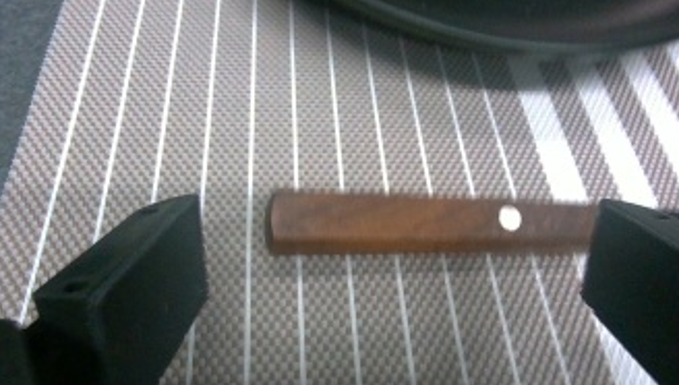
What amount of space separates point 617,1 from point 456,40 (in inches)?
3.14

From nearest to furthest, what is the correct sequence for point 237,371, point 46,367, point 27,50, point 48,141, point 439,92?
1. point 46,367
2. point 237,371
3. point 48,141
4. point 439,92
5. point 27,50

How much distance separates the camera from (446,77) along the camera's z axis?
153 mm

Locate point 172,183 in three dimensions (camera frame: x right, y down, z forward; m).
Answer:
(-0.046, -0.002, 0.125)

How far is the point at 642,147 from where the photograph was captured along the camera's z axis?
5.70 inches

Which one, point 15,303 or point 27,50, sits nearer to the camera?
point 15,303

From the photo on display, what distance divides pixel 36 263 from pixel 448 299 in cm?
10.3

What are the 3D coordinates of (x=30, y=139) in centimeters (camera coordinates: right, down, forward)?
(-8.7, -1.5, 12.8)

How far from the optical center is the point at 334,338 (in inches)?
4.22

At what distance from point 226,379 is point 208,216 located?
0.139ft

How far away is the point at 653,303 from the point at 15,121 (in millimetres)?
1114

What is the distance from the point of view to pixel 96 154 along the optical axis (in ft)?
0.42

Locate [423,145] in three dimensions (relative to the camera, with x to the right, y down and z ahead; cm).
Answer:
(2.6, -1.4, 13.8)

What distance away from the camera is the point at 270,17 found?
16.1cm

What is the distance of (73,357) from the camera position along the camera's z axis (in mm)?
62

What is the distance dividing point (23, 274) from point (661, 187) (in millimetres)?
181

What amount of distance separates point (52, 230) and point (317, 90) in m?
0.08

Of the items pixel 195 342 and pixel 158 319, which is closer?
pixel 158 319

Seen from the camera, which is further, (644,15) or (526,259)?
(644,15)

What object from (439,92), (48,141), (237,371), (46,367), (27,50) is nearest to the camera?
(46,367)

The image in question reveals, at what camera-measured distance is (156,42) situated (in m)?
0.15

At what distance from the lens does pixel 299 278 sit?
4.49 inches

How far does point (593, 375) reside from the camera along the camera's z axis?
0.11 meters
